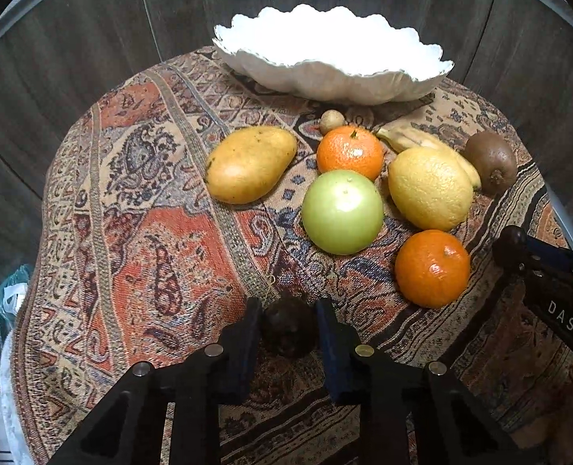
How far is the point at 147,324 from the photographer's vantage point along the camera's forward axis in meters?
0.12

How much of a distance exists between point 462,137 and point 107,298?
36.7 centimetres

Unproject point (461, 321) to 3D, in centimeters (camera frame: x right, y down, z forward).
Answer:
(11.5, 5.7, 12.3)

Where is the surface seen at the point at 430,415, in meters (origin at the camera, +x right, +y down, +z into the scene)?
(0.040, 0.050, 0.044)

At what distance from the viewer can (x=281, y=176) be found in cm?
16.7

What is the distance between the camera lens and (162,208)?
0.536 ft

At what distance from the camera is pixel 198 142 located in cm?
19.8

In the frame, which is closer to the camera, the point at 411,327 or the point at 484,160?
the point at 411,327

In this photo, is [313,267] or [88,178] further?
[88,178]

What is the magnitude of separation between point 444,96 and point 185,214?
0.34 m

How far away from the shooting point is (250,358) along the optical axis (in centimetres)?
7.7

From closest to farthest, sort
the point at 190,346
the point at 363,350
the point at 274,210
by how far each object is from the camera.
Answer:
1. the point at 363,350
2. the point at 190,346
3. the point at 274,210

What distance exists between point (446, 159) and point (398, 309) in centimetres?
9.7

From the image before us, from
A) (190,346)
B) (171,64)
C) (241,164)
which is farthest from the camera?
(171,64)

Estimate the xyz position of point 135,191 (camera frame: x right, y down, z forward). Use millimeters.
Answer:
(-124, -34, 172)

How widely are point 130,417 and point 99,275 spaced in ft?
0.45

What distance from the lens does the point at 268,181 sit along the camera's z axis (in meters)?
0.15

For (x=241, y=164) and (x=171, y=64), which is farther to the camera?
(x=171, y=64)

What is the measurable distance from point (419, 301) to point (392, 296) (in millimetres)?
19

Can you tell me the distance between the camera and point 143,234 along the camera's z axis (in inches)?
6.02

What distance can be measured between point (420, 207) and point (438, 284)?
0.158 ft

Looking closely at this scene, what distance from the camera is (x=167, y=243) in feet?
0.49

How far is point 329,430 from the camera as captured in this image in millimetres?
97
